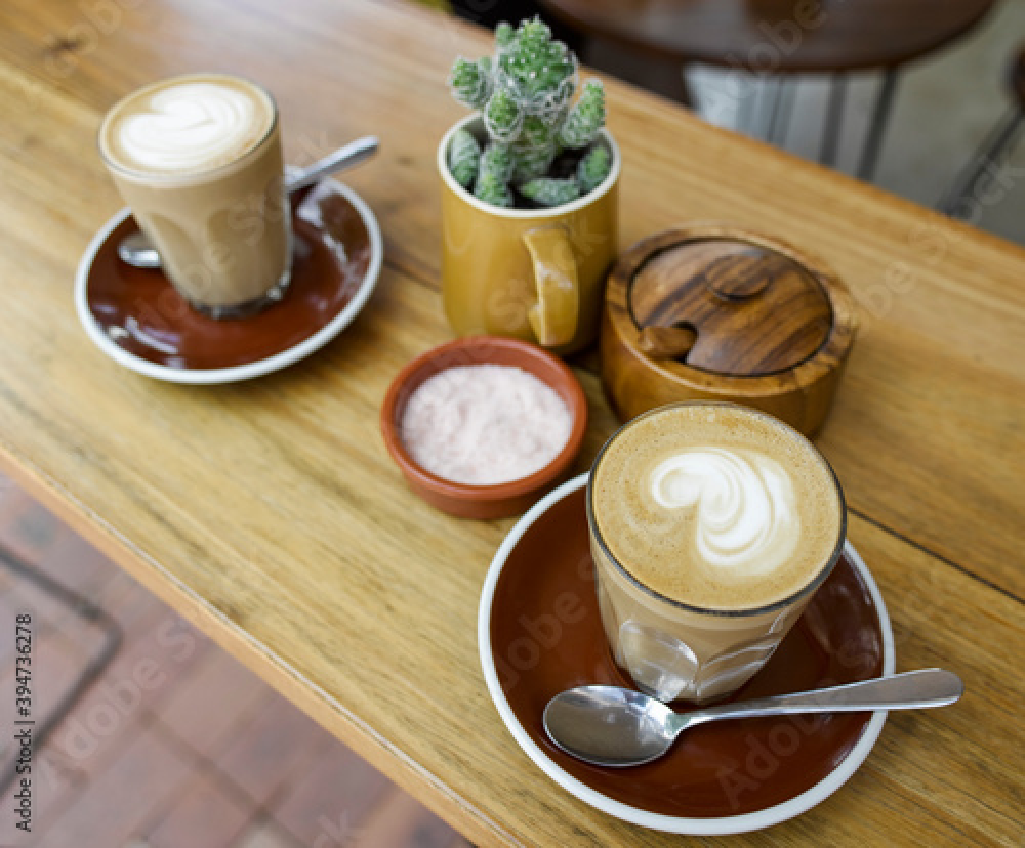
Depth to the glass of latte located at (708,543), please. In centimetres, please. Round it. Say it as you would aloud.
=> Forty-four centimetres.
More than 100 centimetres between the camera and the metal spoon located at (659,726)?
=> No.
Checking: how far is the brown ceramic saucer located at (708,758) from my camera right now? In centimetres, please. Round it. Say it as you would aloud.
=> Forty-eight centimetres.
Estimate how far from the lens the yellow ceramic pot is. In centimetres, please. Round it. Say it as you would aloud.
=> Fifty-five centimetres.
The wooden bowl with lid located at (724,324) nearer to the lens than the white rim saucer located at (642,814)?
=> No.
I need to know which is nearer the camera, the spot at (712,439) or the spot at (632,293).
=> The spot at (712,439).
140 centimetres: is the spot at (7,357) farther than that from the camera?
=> No.
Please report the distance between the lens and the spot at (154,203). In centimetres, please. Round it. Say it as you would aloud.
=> Fifty-seven centimetres.
